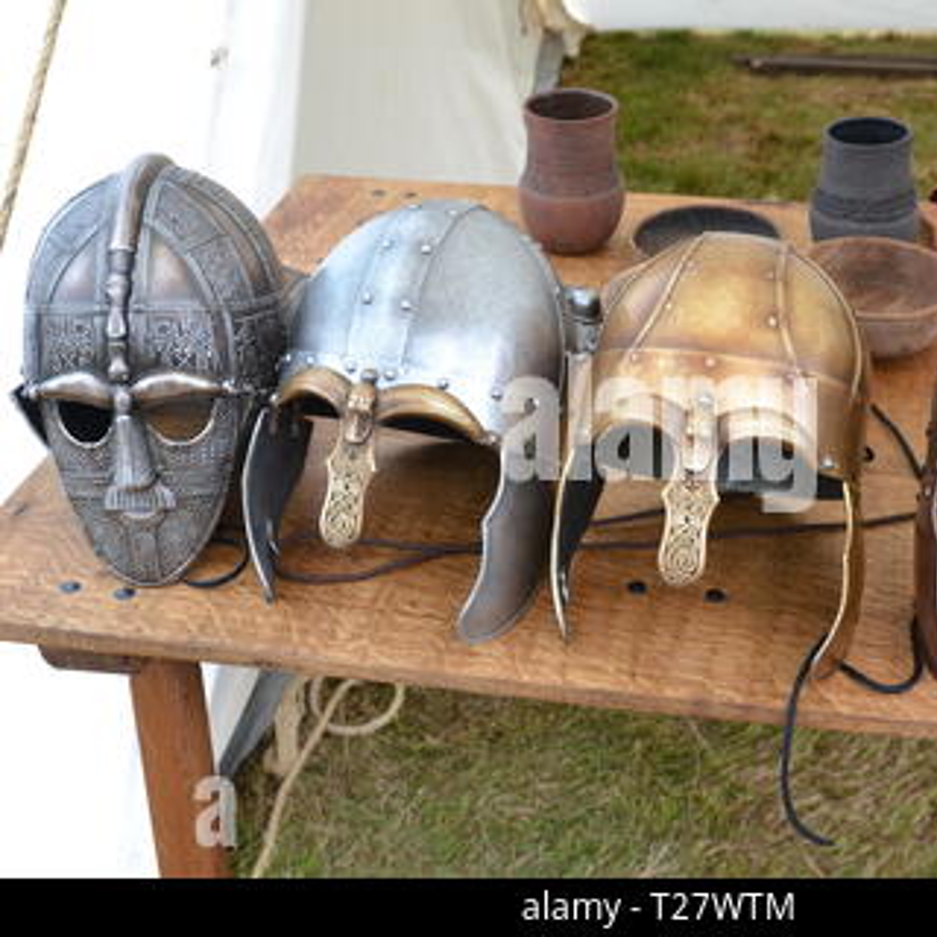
Input: What's the as-the-crow-flies distance from the rope near (314, 742) to the wooden bowl near (698, 224)?
(1) 29 centimeters
(2) 60 centimeters
(3) 7 centimeters
(4) 14 centimeters
Output: 2
Input: Measure the straight-line distance from the dark ceramic cup near (572, 171) to the gold colored metal helmet near (721, 399).
(1) 91 centimeters
(2) 23 centimeters
(3) 46 centimeters
Output: 3
Input: whether the rope near (314, 742) is farther from the viewer than the gold colored metal helmet near (721, 399)
(1) Yes
(2) No
Output: 1
Input: What's the distance to the tarnished silver helmet near (431, 373) from the camera position?
(1) 202 centimeters
(2) 129 centimeters
(3) 83 centimeters
Output: 2
Input: Camera distance of the dark ceramic cup near (572, 171)?
(1) 106 centimeters
(2) 165 centimeters
Output: 2
Input: Would you say pixel (133, 24) is behind pixel (677, 510), depth-wise, from the camera's view?
(1) Yes
(2) No
Output: 1
